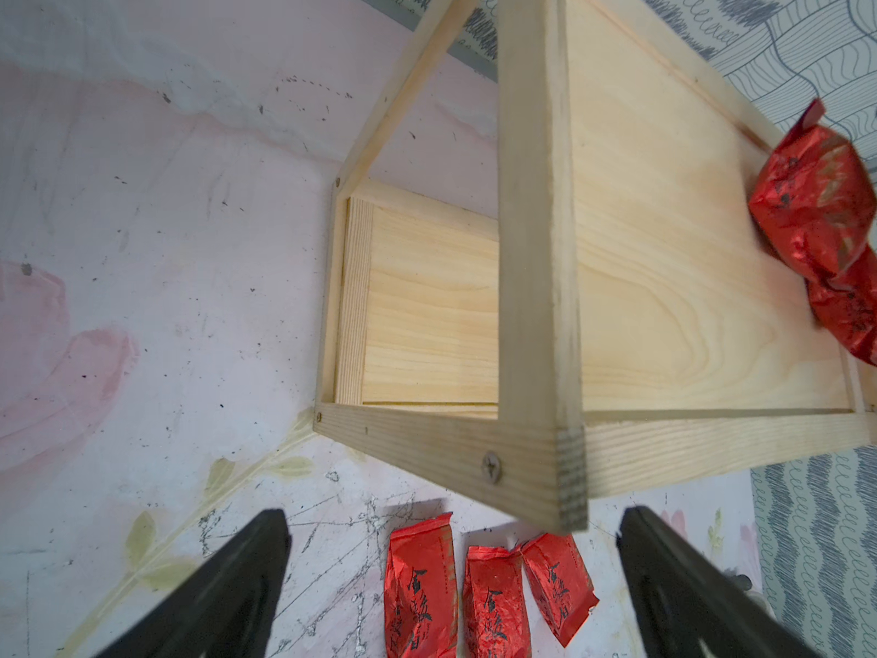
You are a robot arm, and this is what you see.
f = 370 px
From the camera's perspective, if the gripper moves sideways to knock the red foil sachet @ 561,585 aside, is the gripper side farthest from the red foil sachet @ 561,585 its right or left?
left
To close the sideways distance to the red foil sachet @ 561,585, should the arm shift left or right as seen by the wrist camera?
right
